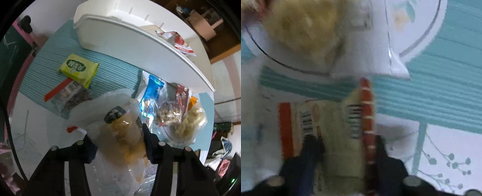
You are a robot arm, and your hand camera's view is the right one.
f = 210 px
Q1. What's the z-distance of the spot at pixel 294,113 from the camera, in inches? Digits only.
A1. 5.6

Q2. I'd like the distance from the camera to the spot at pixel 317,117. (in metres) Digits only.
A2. 0.132

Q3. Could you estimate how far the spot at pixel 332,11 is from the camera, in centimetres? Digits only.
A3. 12.7

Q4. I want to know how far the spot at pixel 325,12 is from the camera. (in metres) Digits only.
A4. 0.127

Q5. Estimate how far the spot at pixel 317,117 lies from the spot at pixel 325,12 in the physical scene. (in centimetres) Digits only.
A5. 6.8

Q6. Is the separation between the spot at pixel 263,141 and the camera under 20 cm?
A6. yes

